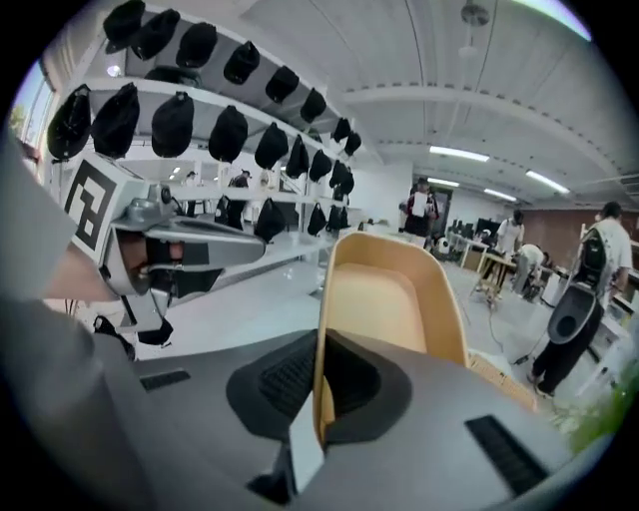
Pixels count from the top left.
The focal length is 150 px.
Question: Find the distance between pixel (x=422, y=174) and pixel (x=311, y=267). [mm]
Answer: 5204mm.

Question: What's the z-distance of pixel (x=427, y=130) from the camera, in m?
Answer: 2.098m.

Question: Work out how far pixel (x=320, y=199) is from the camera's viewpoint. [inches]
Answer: 46.4in.

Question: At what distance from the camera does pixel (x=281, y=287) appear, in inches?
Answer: 57.4in.

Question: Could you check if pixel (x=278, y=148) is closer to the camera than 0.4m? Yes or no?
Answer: No.

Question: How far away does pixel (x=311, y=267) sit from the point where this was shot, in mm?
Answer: 2060mm.

